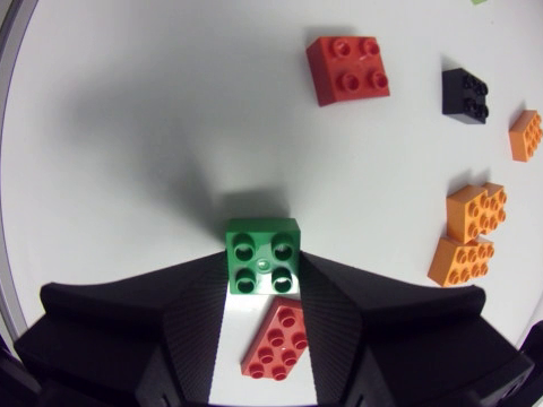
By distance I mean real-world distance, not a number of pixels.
I'm wondering how far point (x=113, y=219) is from point (x=252, y=183). Reply in plain English.
Close to 0.073 m.
Estimate depth: point (x=345, y=219). Reply in plain English.
It's roughly 0.136 m from the lens.
Where along the depth axis is point (x=424, y=189), counting from the camera? Reply in plain English.
Around 0.144 m.
Looking at this photo, what's the depth of point (x=470, y=88)? Reply in plain English.
Depth: 0.115 m.
What depth would a depth sensor at the camera report for point (x=83, y=198)? Reply in plain English.
Around 0.105 m.
Distance from camera to point (x=210, y=113): does it exceed 0.08 m?
yes
Give an estimate of the distance between point (x=345, y=219) and point (x=83, y=198). Reply in plain English.
About 0.140 m.
What's the 3D distance point (x=210, y=113) to point (x=424, y=189)? Reply in plain English.
Estimated: 0.135 m.
